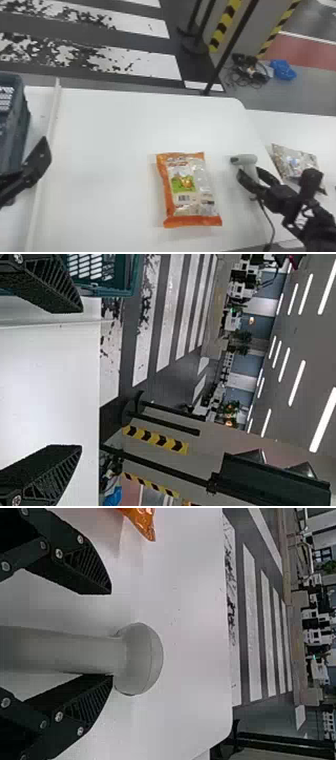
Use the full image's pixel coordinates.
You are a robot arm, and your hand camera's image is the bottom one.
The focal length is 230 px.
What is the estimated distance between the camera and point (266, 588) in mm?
4128

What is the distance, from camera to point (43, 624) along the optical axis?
0.208 metres

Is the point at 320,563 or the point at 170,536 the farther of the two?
the point at 320,563

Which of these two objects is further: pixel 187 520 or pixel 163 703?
pixel 187 520

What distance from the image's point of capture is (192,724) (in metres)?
0.369

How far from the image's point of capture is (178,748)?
0.337 meters

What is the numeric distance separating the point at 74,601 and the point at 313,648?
1020.1cm

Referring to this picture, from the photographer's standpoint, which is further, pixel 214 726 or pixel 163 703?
pixel 214 726

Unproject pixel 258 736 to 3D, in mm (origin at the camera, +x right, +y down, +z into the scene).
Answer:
(934, 1056, 2273)

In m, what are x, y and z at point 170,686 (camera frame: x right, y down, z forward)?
(0.005, 0.077, 0.337)

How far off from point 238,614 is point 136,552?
103.92 inches

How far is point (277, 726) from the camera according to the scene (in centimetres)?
387.4

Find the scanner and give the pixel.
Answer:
[138,659]

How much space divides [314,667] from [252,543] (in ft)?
19.657

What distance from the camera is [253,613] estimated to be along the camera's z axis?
332.6 cm

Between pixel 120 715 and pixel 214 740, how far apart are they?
242mm

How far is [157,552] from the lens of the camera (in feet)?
1.129

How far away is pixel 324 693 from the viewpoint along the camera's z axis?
12.015 meters
